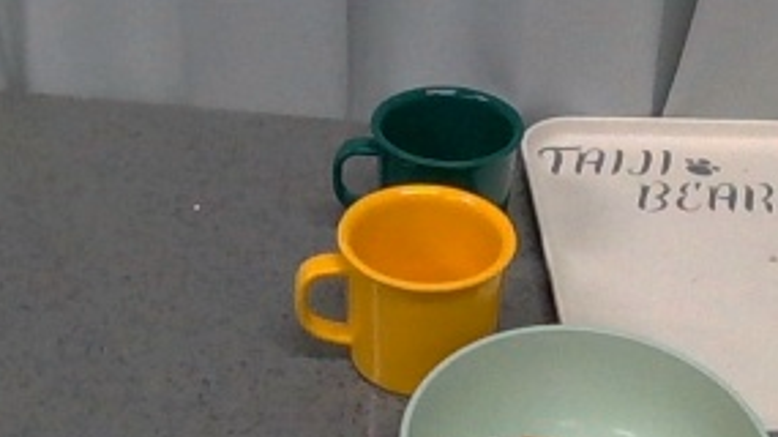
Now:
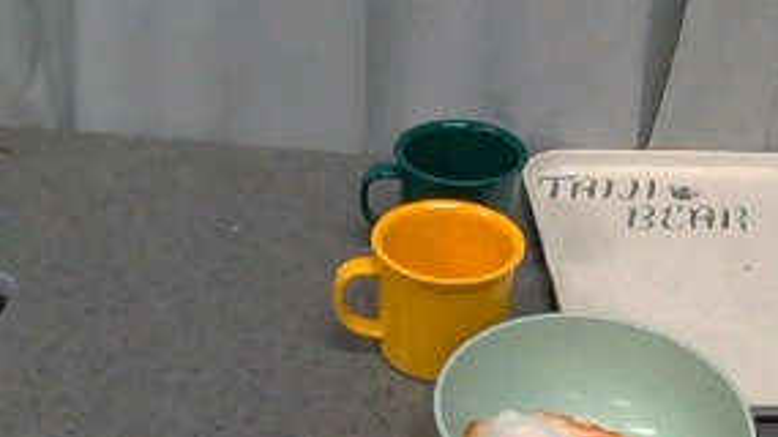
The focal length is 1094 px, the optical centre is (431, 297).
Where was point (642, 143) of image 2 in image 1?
[657, 107]
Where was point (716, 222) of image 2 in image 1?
[738, 202]
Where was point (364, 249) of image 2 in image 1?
[331, 243]
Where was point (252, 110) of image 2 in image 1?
[220, 71]
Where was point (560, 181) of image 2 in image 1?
[564, 153]
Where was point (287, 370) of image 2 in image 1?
[243, 380]
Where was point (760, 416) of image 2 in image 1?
out of view
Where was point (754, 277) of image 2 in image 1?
out of view
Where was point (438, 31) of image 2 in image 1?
out of view
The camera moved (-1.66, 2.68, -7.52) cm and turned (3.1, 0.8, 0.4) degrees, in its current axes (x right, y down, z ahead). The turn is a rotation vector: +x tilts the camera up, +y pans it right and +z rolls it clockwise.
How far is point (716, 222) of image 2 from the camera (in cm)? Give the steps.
Same point in image 1: (738, 202)
Lens distortion: small
With the camera's turn undone = (738, 202) rotated by (-3.1, -0.8, -0.4) degrees = (720, 260)
Shift in y = 260 - 222 = 38 px
Pixels from centre = 260 - 297 = -37 px
Depth = (focal length · move down - pixels from centre · move ahead) / shift = (1094 · 2.68 - (-37) · (-7.52)) / 38 = (2931.92 - 278.24) / 38 = 2653.68 / 38 = 69.8 cm
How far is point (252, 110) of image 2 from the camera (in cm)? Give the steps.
Same point in image 1: (220, 71)
Lens distortion: small
With the camera's turn undone = (220, 71) rotated by (-3.1, -0.8, -0.4) degrees = (205, 133)
Shift in x = 205 - 252 = -47 px
Pixels from centre = 205 - 431 = -226 px
Depth = (focal length · move right - pixels from centre · move ahead) / shift = (1094 · (-1.66) - (-226) · (-7.52)) / (-47) = (-1816.04 - 1699.52) / (-47) = -3515.56 / (-47) = 74.8 cm
